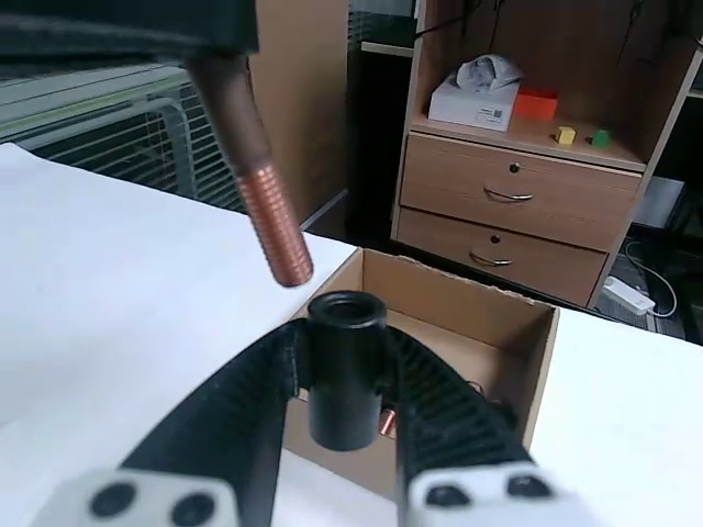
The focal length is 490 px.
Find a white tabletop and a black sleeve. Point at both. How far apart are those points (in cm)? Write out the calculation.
White tabletop: at (99, 253), depth ≈ 45.4 cm
Black sleeve: at (345, 406), depth ≈ 13.0 cm
Offset across the image ≈ 24.0 cm
Depth offset = 45.4 - 13.0 = 32.4 cm
Straight-line distance = √(offset across the image² + depth offset²) = √(24.0² + 32.4²) = 40.3 cm
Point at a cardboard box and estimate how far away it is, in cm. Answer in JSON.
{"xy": [450, 296], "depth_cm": 38.0}
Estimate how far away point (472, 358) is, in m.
0.371
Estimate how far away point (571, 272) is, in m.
1.191
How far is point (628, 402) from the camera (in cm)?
34.9
